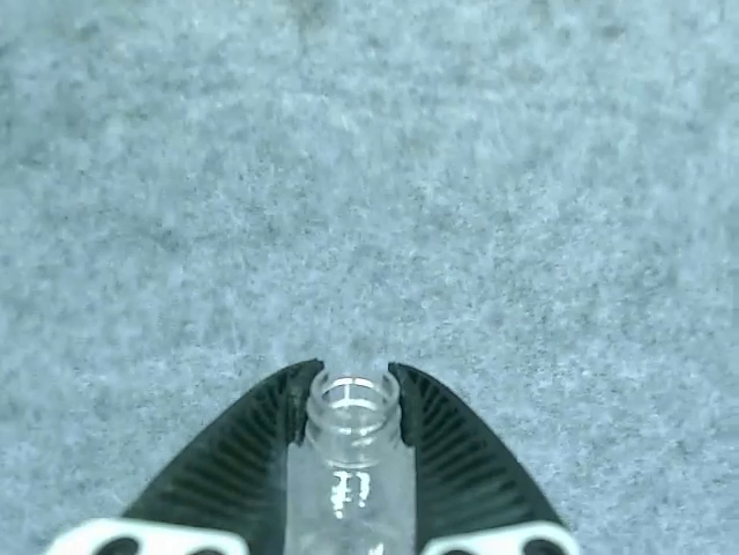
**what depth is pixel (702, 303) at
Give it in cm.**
That's 17.2 centimetres.

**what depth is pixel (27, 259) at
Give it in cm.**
That's 14.9 centimetres.

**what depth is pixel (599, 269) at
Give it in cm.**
That's 16.6 centimetres.

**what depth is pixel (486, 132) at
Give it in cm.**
That's 15.3 centimetres.

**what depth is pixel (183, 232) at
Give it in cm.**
That's 15.1 centimetres.

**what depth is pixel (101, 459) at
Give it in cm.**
That's 16.4 centimetres.

